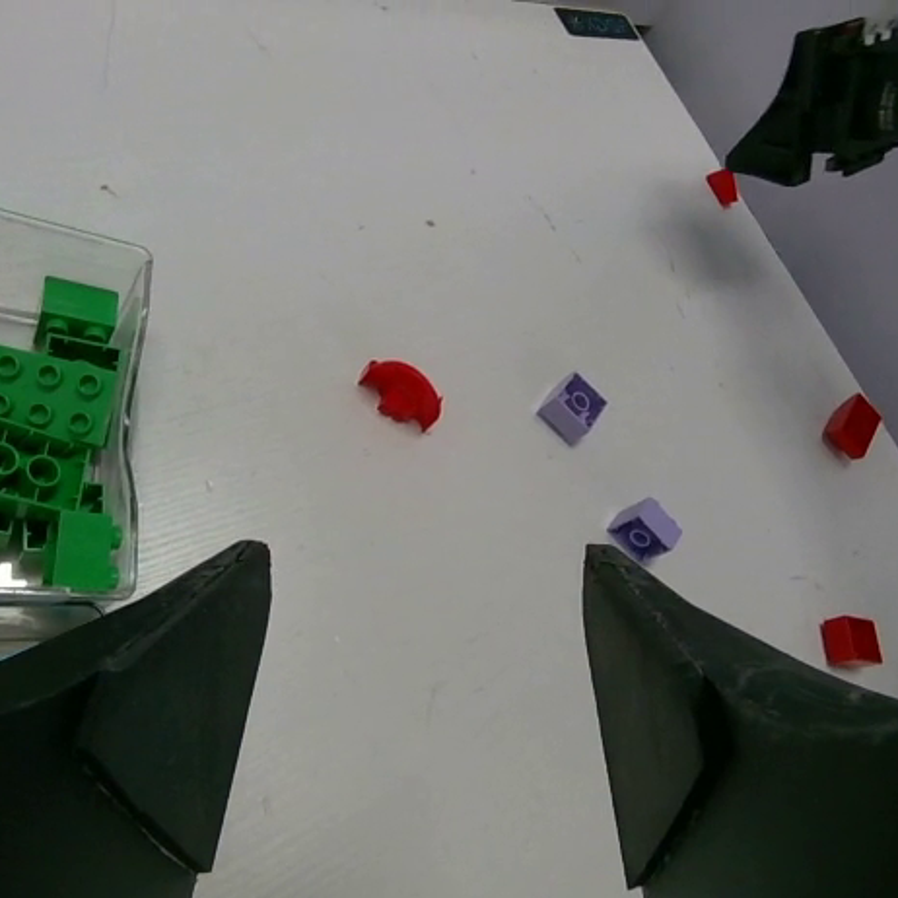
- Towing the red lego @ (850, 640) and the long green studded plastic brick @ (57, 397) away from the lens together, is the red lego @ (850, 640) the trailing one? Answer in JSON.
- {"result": "no"}
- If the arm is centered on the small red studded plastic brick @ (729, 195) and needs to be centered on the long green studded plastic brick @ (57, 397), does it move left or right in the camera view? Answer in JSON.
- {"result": "left"}
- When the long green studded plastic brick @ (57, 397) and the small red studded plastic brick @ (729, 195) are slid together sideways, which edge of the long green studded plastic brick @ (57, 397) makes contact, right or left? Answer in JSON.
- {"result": "right"}
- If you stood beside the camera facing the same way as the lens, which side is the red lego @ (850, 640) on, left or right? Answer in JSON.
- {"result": "right"}
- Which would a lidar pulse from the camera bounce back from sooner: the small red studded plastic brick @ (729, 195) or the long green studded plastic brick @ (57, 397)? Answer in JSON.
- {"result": "the long green studded plastic brick"}
